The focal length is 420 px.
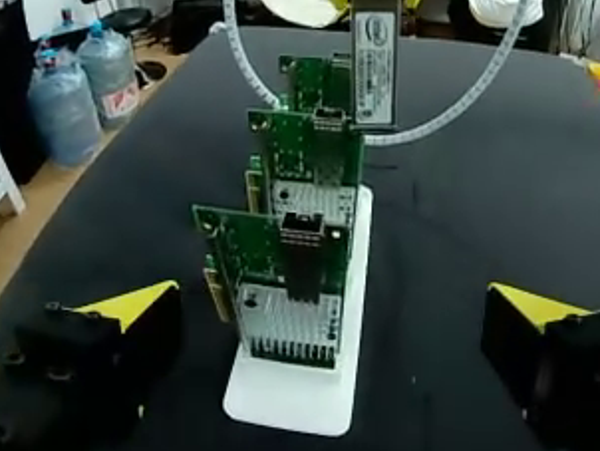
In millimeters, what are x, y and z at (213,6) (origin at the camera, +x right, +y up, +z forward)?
(-557, 1313, 2278)

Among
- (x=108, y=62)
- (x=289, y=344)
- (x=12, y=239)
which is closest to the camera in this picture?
(x=289, y=344)

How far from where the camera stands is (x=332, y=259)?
0.174 m

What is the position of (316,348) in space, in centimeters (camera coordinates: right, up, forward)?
(0.8, -6.9, 22.6)

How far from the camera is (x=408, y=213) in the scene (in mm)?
373

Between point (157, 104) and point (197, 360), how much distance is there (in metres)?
0.366

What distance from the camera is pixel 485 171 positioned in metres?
0.411

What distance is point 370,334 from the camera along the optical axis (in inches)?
11.46

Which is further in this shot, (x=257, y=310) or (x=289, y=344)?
(x=289, y=344)

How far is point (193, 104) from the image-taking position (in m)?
0.513

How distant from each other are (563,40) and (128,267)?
2.809 m

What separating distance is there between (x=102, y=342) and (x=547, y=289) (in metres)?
0.334

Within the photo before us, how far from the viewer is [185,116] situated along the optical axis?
493 mm

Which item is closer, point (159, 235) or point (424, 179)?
point (159, 235)

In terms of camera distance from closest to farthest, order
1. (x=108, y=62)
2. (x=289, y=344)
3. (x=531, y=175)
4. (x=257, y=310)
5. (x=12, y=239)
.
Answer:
1. (x=257, y=310)
2. (x=289, y=344)
3. (x=531, y=175)
4. (x=12, y=239)
5. (x=108, y=62)

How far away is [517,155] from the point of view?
0.428 meters

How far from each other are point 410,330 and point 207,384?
0.478 feet

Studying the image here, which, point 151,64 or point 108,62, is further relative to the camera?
point 151,64

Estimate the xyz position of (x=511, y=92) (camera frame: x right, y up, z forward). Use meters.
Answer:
(0.308, 0.183, 0.529)

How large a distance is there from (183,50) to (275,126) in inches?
99.05

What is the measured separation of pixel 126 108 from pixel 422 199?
1.726m

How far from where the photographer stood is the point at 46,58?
1.364 m

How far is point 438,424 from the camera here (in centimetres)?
24.0
